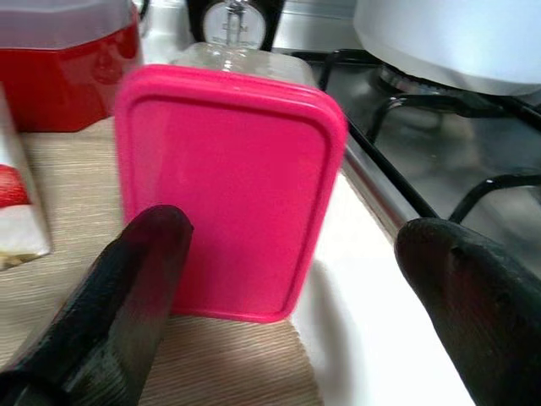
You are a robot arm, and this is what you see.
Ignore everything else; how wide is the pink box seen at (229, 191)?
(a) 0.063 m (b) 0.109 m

(a) 0.063 m

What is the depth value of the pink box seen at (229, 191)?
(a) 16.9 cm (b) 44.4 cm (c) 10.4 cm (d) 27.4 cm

(c) 10.4 cm

